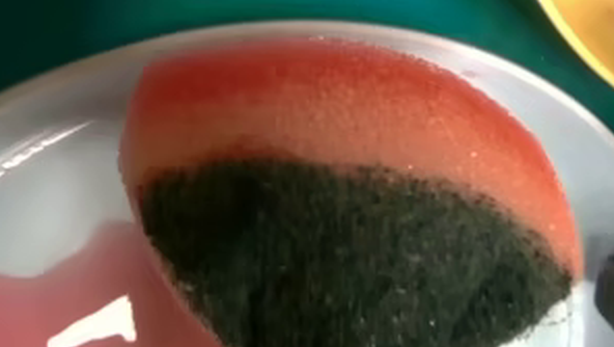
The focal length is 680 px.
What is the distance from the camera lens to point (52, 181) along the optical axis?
0.114m

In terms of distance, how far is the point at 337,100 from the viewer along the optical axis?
7.8 centimetres

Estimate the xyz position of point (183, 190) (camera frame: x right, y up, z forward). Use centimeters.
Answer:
(-1.4, -0.2, 7.9)

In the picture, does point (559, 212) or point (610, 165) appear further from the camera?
point (610, 165)

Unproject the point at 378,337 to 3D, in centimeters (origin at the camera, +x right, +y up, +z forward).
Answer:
(0.7, -1.7, 7.2)

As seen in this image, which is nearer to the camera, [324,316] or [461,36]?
[324,316]

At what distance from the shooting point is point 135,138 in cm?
8.5

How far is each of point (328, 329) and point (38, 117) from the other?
0.062 m

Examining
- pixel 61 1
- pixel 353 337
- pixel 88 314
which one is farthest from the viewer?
pixel 88 314

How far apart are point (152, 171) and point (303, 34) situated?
46mm

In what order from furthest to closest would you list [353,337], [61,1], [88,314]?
1. [88,314]
2. [61,1]
3. [353,337]

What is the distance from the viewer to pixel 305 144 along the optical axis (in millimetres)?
76

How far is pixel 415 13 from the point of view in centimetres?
12.3

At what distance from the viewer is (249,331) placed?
0.076 metres

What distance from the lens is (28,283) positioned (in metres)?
0.120

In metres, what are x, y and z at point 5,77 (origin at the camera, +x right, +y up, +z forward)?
(-0.048, 0.015, 0.107)

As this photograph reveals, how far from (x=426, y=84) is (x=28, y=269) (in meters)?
0.078

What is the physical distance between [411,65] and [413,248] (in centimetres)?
2.4

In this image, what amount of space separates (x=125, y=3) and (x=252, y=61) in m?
0.036

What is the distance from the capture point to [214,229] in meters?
0.077

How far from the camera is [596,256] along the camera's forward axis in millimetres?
149

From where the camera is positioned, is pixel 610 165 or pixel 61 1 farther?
pixel 610 165

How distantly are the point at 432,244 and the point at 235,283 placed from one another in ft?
0.072
